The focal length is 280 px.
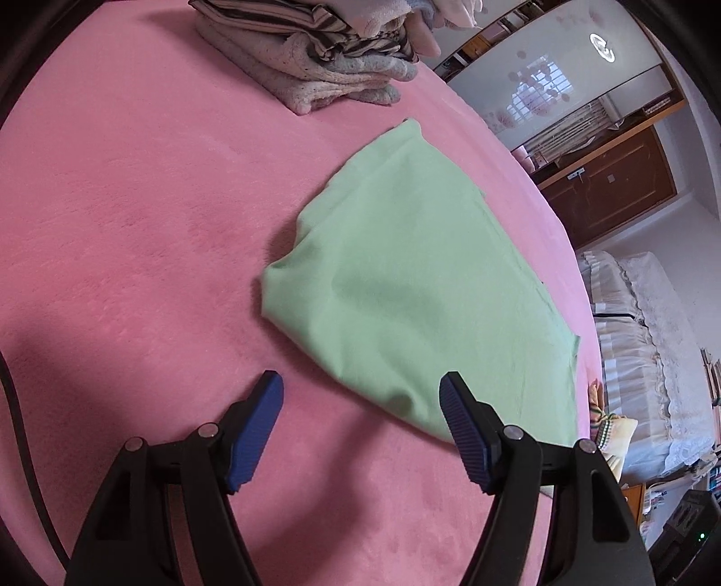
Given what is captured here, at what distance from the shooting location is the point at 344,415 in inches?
4.46

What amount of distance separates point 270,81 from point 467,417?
28.1 cm

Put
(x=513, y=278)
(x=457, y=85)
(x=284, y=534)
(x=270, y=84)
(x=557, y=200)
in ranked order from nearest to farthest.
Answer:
(x=284, y=534)
(x=270, y=84)
(x=513, y=278)
(x=457, y=85)
(x=557, y=200)

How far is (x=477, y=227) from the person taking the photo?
0.259m

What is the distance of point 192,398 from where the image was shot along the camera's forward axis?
79 mm

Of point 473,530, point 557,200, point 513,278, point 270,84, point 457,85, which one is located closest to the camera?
point 473,530

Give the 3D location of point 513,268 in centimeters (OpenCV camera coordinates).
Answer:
(18.3, -4.5, 29.2)

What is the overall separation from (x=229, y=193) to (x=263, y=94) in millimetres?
132

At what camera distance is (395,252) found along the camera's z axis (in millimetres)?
162

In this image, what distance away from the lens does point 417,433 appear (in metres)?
0.133

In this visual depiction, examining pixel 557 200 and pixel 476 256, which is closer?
pixel 476 256

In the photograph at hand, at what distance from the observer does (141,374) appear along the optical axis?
7.0 cm

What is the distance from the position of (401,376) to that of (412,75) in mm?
339

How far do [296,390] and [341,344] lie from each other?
0.029 m

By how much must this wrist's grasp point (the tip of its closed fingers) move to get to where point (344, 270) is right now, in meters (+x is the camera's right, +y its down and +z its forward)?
(-0.007, -0.052, 0.004)

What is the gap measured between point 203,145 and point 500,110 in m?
2.083

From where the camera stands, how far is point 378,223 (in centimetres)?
16.5

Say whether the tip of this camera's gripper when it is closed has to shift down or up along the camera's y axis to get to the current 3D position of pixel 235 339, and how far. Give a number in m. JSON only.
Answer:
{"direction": "up", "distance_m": 0.022}

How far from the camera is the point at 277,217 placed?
13.2 centimetres

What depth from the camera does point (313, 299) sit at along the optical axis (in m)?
0.114

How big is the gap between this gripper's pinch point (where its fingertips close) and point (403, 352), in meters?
0.029

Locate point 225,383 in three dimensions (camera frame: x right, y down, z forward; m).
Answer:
(-0.048, 0.028, 0.089)

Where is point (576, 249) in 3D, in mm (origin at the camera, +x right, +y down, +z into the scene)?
(2378, -622, 2306)

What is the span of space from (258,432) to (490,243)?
27.7cm

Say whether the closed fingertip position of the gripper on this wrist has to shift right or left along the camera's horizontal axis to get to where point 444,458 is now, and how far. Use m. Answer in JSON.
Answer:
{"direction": "right", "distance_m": 0.049}

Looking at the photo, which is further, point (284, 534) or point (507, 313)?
point (507, 313)

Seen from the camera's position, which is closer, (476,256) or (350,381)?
(350,381)
